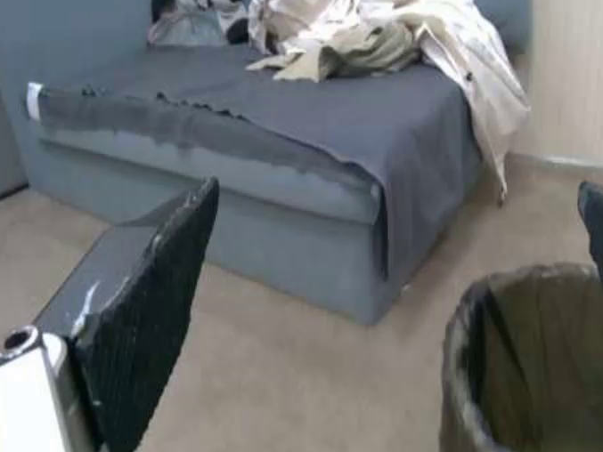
The nearer to the camera, of the spot at pixel (126, 117) and the spot at pixel (325, 388), is the spot at pixel (325, 388).
Out of the spot at pixel (116, 29) and the spot at pixel (430, 46), the one further from the camera is the spot at pixel (116, 29).
The Euclidean distance from the spot at pixel (116, 29) to the spot at pixel (430, 46) measures 1.147 m.
The picture puts the spot at pixel (93, 8) at a depth of 1.515 m.
The distance between the lens and the spot at pixel (378, 245) is 0.688 m.
